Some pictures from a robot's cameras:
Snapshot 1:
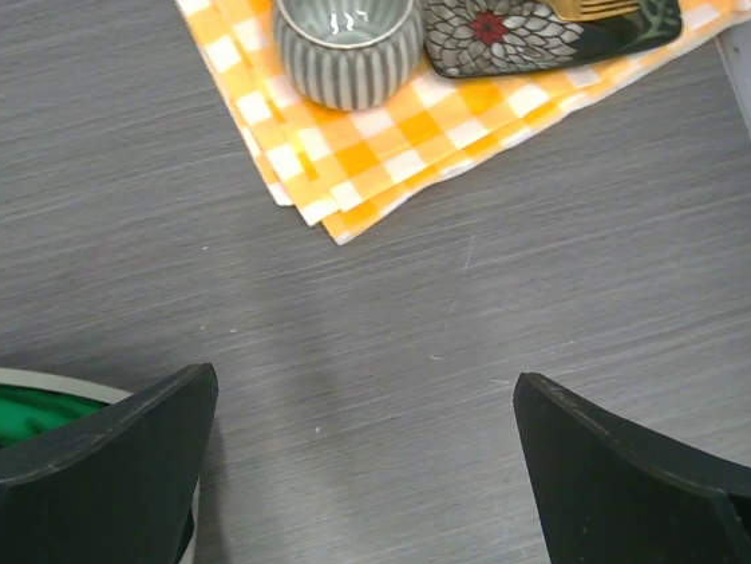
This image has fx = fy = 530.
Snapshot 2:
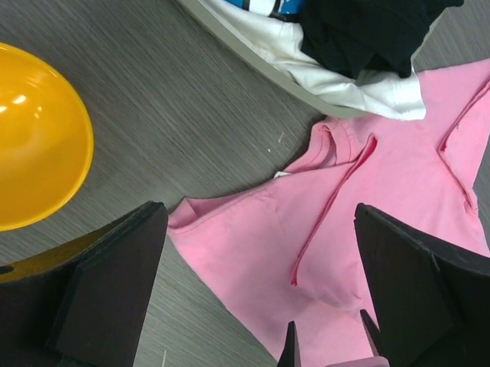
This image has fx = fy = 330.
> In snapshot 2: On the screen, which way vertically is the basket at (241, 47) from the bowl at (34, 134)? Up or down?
Up
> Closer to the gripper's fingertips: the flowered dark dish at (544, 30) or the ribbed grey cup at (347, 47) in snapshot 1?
The ribbed grey cup
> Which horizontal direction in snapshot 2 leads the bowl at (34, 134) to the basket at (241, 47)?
Right
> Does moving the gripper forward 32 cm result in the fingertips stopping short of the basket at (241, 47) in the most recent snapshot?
Nope
